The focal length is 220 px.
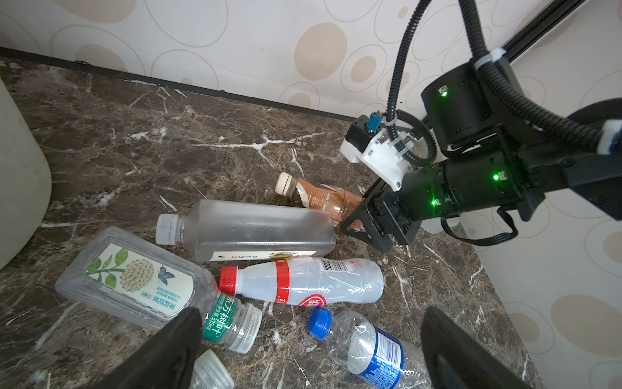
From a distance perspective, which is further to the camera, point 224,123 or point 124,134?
point 224,123

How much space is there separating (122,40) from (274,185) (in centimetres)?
29.2

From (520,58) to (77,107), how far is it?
32.99 inches

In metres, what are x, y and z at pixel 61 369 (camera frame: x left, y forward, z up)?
(0.206, 0.181, -0.135)

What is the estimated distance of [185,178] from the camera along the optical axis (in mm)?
298

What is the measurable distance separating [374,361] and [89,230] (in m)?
0.33

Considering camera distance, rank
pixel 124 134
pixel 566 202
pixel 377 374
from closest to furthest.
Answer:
1. pixel 377 374
2. pixel 124 134
3. pixel 566 202

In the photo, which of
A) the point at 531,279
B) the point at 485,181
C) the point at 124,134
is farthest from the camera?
the point at 531,279

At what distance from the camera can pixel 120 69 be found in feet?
1.14

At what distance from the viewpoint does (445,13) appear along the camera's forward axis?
421 mm

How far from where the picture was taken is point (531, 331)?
0.51 meters

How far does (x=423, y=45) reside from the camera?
47.0cm

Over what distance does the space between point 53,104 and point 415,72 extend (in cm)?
63.8

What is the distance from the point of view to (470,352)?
0.07 metres

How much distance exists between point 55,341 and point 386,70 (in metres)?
0.62

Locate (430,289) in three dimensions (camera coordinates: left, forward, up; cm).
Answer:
(-22.4, 41.6, -16.5)

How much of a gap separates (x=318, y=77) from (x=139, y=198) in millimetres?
383

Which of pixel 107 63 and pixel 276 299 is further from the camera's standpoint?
pixel 107 63

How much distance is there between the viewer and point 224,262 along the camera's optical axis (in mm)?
274

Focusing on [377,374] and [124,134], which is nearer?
[377,374]

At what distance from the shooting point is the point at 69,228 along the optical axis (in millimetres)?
222

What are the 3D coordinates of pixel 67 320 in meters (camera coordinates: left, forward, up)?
(0.215, 0.195, -0.104)

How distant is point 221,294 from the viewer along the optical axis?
0.22m
